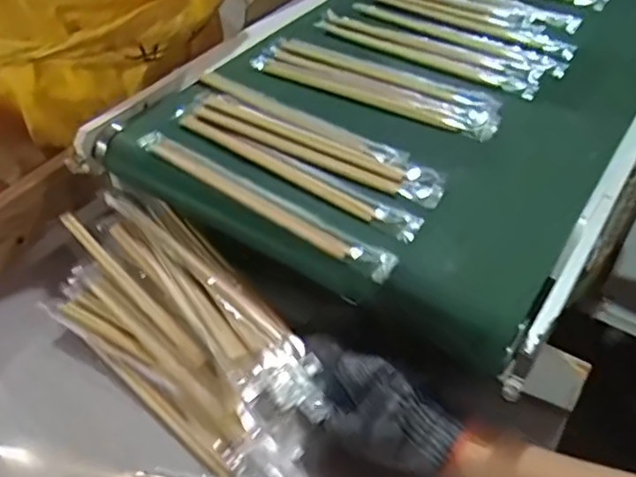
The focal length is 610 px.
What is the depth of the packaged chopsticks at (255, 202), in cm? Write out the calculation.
Opposite edges: (146, 133), (390, 274)
Actual size ≈ 22.3 cm
Apparent size = sqrt((390 - 146)^2 + (274 - 133)^2) = 282 px
Depth = focal length * actual size / apparent size = 610 * 22.3 / 282 = 48.2 cm
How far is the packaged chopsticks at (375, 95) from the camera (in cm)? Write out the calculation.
Opposite edges: (264, 49), (498, 121)
Actual size ≈ 24.3 cm
Apparent size = sqrt((498 - 264)^2 + (121 - 49)^2) = 245 px
Depth = focal length * actual size / apparent size = 610 * 24.3 / 245 = 60.5 cm
